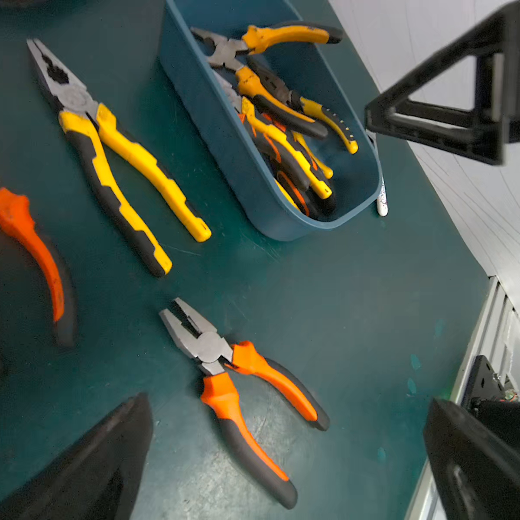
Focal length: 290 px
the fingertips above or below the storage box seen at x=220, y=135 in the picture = below
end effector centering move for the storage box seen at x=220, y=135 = left: 5.8 centimeters / up: 5.9 centimeters
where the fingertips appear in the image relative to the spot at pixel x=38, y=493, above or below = above
